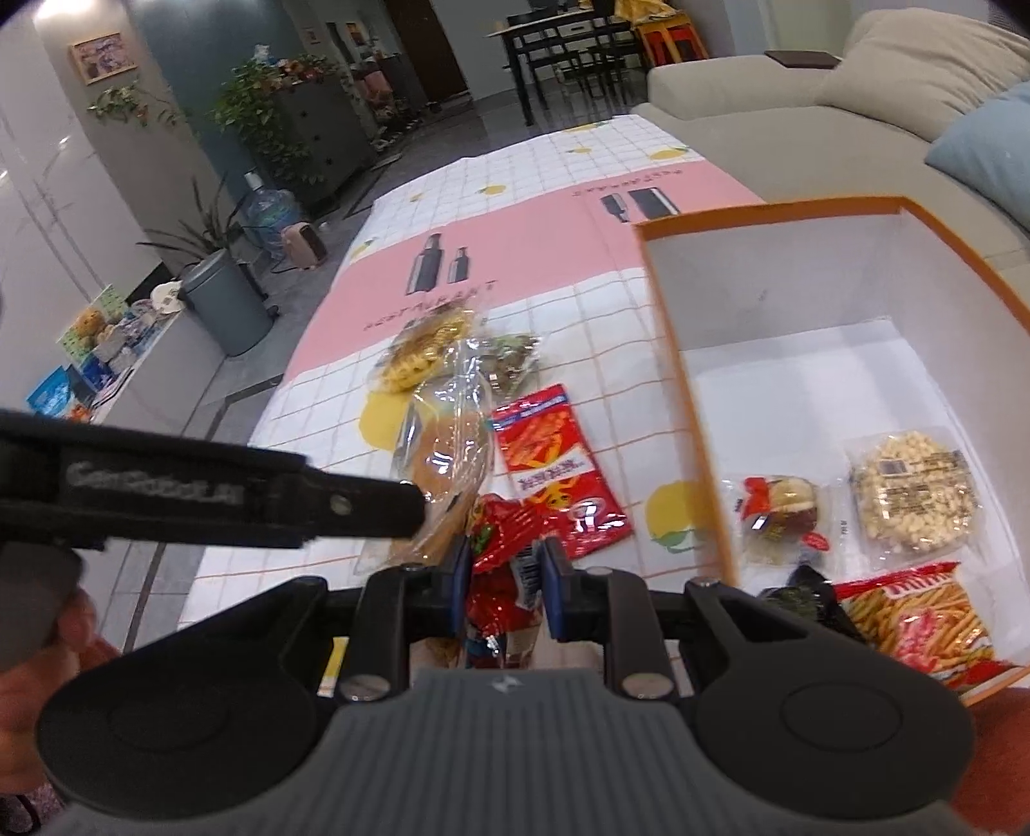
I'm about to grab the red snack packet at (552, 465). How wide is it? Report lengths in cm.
Probably around 5.4 centimeters.
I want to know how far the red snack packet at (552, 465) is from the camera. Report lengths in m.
0.316 meters.
